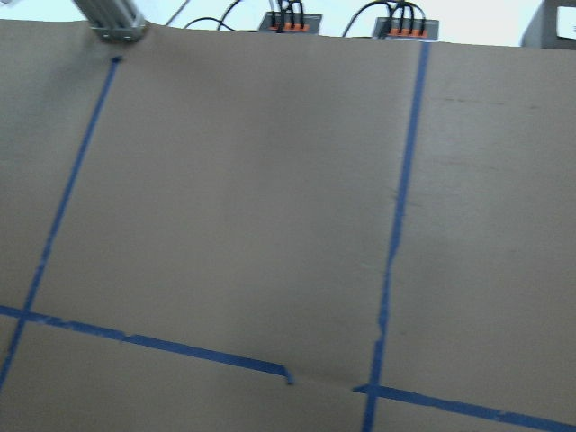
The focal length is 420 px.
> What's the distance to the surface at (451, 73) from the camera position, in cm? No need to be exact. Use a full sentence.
From the lens, the surface at (451, 73) is about 49cm away.
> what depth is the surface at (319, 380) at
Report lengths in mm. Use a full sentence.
From where the picture was taken, the surface at (319, 380) is about 406mm away.
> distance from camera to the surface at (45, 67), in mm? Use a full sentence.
The surface at (45, 67) has a depth from the camera of 581mm.
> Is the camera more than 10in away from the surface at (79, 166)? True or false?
True
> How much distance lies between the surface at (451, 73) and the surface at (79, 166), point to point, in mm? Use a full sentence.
In the real scene, the surface at (451, 73) and the surface at (79, 166) are separated by 466mm, point to point.
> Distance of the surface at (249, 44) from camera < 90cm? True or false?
True
